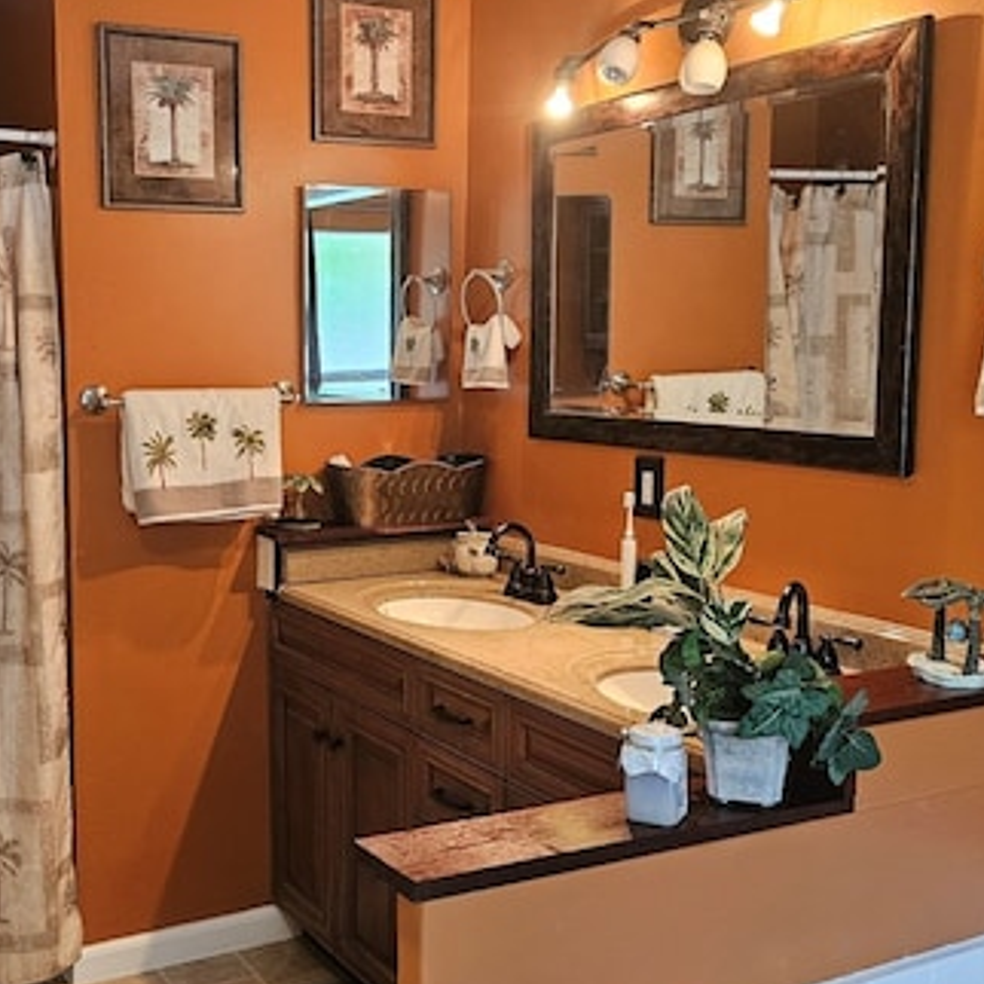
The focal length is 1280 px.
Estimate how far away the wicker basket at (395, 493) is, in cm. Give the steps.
Opposite edges: (327, 493), (485, 493)
True span: about 37.8 cm
Apparent span = 485 - 327 = 158 px
Depth = focal length * true span / apparent span = 1280 * 37.8 / 158 = 306.2 cm
